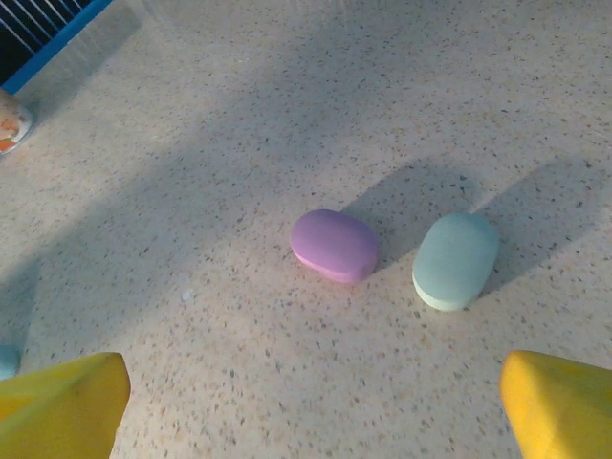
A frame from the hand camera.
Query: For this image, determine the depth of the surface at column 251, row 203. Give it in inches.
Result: I'd estimate 12.1 in.
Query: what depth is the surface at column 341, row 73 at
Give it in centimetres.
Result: 35.5 cm or so.
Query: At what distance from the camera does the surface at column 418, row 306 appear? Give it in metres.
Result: Depth: 0.231 m.
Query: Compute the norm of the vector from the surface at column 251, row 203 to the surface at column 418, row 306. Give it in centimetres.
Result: It comes to 15.5 cm.
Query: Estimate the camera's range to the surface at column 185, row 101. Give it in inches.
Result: 15.8 in, roughly.
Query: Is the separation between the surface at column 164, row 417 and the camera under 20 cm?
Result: no
